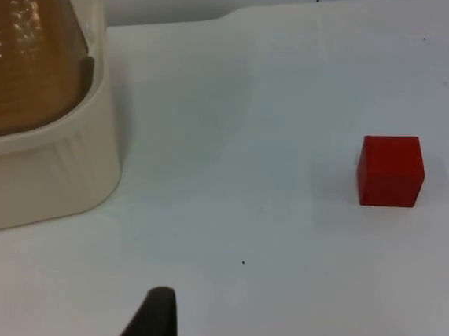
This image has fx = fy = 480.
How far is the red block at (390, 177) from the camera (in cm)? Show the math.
Actual size ≈ 6.6 cm
Opposite edges: (390, 205), (392, 136)
Size in pixels = √((392 - 390)² + (205 - 136)²) = 69 px
Depth = focal length · actual size / size in pixels = 480 · 6.6 / 69 = 45.9 cm
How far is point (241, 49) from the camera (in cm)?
66.4
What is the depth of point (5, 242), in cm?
49.2
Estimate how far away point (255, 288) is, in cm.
42.5
